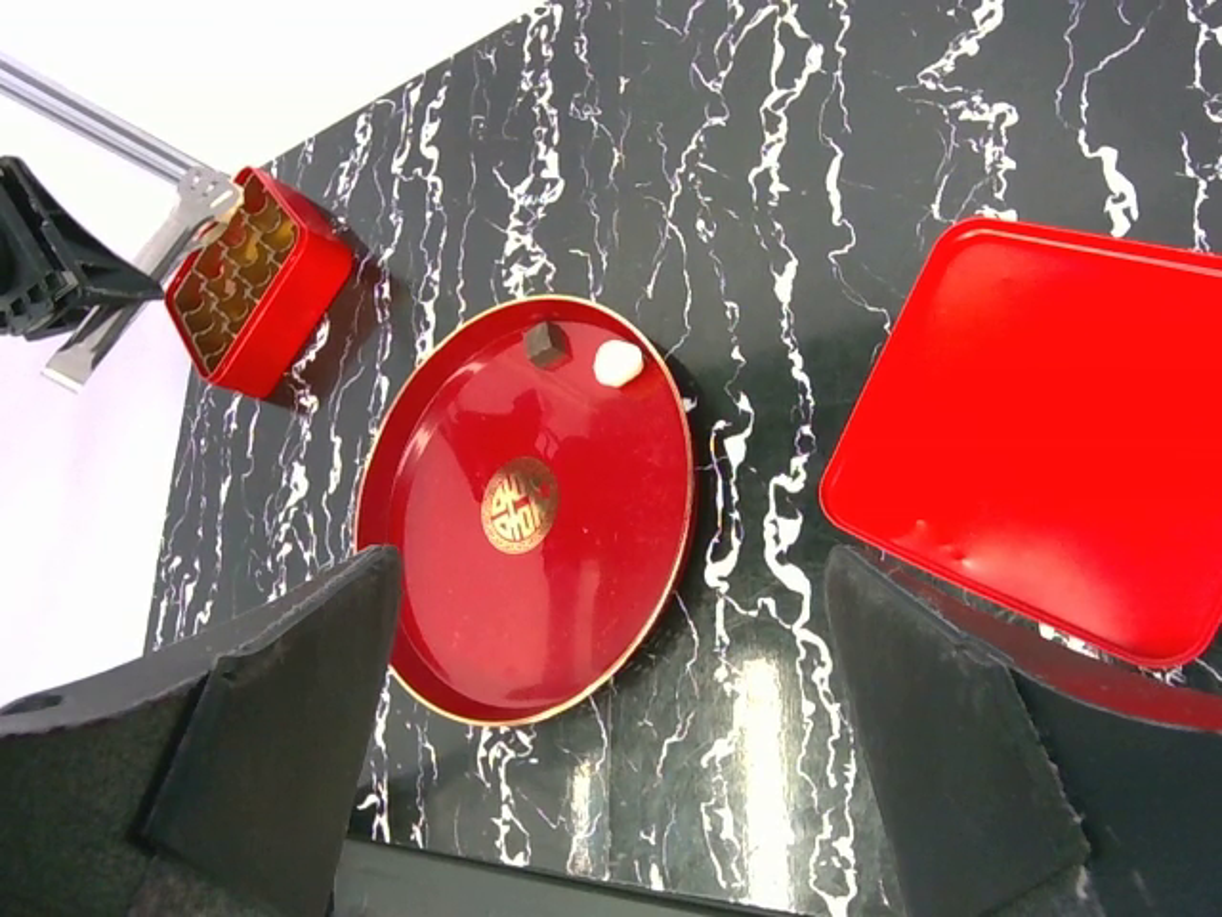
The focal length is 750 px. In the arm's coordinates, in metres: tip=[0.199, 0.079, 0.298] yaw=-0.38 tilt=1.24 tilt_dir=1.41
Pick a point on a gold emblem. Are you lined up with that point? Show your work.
Gold emblem: at (520, 505)
Going straight down, the gripper lands at: (922, 647)
Error right in the picture ≈ -0.262 m
Error up in the picture ≈ 0.111 m
Picture right, in the arm's axes = (cos(yaw), sin(yaw)) = (cos(-0.38), sin(-0.38)) = (0.929, -0.371)
Picture up, in the arm's axes = (-sin(yaw), cos(yaw)) = (0.371, 0.929)
Move = error right × picture right + error up × picture up = -0.262 × (0.929, -0.371) + 0.111 × (0.371, 0.929) = (-0.202, 0.200) m
Goal = tip + move = (0.199, 0.079) + (-0.202, 0.200) = (-0.003, 0.279) m
Length of the move = √((-0.202)² + 0.200²) = 0.284 m
Lined up (within 0.02 m)? 0.284 ≥ 0.02, so no
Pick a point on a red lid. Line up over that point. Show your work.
Red lid: at (1028, 453)
Going straight down, the gripper lands at: (922, 647)
Error right in the picture ≈ 0.062 m
Error up in the picture ≈ 0.091 m
Picture right, in the arm's axes = (cos(yaw), sin(yaw)) = (cos(-0.38), sin(-0.38)) = (0.929, -0.371)
Picture up, in the arm's axes = (-sin(yaw), cos(yaw)) = (0.371, 0.929)
Move = error right × picture right + error up × picture up = 0.062 × (0.929, -0.371) + 0.091 × (0.371, 0.929) = (0.091, 0.062) m
Goal = tip + move = (0.199, 0.079) + (0.091, 0.062) = (0.290, 0.141) m
Length of the move = √(0.091² + 0.062²) = 0.110 m
Lined up to begin with (within 0.02 m)? 0.110 ≥ 0.02, so no
